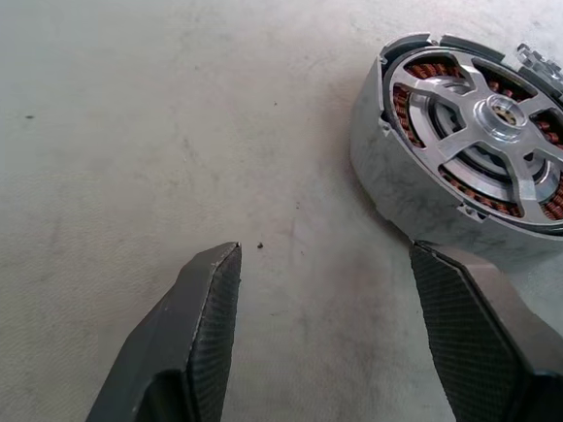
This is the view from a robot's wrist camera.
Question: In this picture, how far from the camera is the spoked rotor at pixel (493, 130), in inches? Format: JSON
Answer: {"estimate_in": 4.6}

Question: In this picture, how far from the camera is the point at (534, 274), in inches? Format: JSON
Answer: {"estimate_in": 5.1}

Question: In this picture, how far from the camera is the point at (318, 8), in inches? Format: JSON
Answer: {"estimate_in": 7.4}

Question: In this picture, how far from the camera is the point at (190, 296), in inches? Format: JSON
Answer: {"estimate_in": 3.3}

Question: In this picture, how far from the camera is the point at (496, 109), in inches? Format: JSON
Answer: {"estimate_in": 4.7}

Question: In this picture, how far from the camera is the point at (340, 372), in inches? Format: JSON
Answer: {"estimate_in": 3.6}

